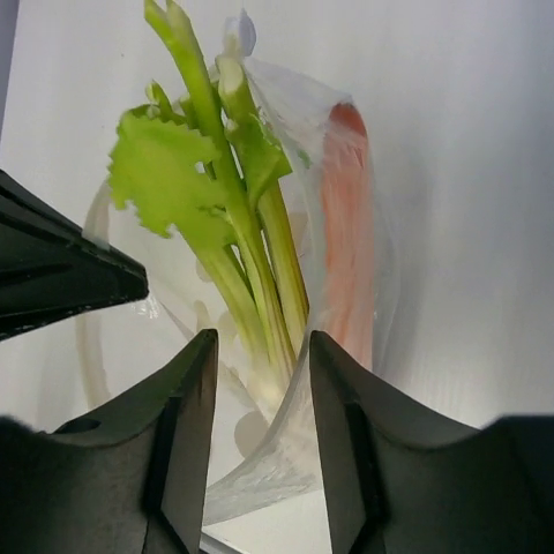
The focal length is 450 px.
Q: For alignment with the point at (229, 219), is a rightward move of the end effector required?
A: Nope
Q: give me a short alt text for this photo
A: black gripper fingers over a clear plastic bag holding leafy green stalks and a long orange-pink item on a pale surface.
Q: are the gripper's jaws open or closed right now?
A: they're open
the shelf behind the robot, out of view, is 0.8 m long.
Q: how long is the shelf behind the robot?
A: 0.8 m
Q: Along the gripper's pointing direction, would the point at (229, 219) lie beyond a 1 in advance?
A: Yep
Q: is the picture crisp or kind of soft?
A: it's a bit soft and grainy, though the main items are still easy to make out.
